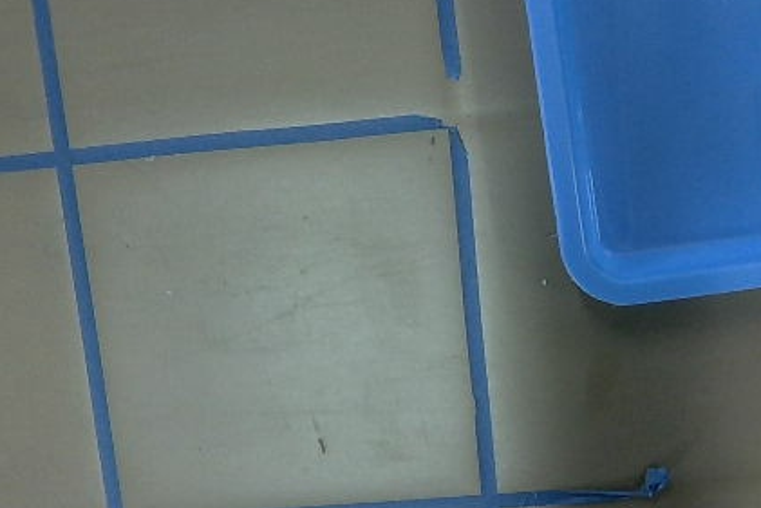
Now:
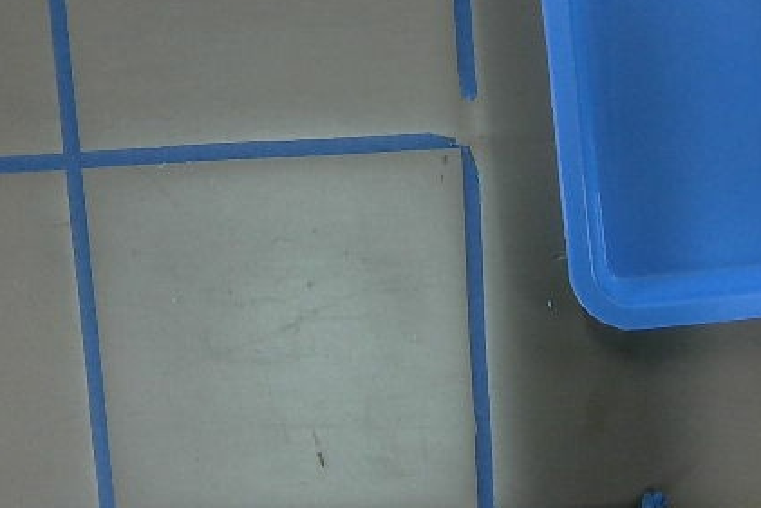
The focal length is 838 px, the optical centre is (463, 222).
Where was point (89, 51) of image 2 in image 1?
[73, 47]
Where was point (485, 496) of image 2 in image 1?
[487, 477]
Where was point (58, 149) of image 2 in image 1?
[48, 147]
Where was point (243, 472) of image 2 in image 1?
[246, 461]
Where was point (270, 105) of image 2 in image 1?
[254, 93]
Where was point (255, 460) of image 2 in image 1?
[257, 448]
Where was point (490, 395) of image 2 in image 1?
[489, 376]
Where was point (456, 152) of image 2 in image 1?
[443, 133]
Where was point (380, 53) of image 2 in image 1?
[362, 35]
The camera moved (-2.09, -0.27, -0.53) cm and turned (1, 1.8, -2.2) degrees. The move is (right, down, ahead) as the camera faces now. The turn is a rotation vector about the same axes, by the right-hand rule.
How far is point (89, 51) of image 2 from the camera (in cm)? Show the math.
In image 1: (73, 47)
Lens distortion: small
Without the rotation = (73, 47) rotated by (-1, -1.8, 2.2) degrees = (49, 44)
Parallax in x = 49 - 89 = -40 px
Pixels from centre = 49 - 463 = -414 px
Depth = (focal length * move right - pixels from centre * move ahead) / parallax = (838 * (-2.09) - (-414) * (-0.53)) / (-40) = (-1751.42 - 219.42) / (-40) = -1970.84 / (-40) = 49.3 cm
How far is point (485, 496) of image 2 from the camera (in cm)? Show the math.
In image 1: (487, 477)
Lens distortion: small
Without the rotation = (487, 477) rotated by (-1, -1.8, 2.2) degrees = (451, 493)
Parallax in x = 451 - 485 = -34 px
Pixels from centre = 451 - 463 = -12 px
Depth = (focal length * move right - pixels from centre * move ahead) / parallax = (838 * (-2.09) - (-12) * (-0.53)) / (-34) = (-1751.42 - 6.36) / (-34) = -1757.78 / (-34) = 51.7 cm
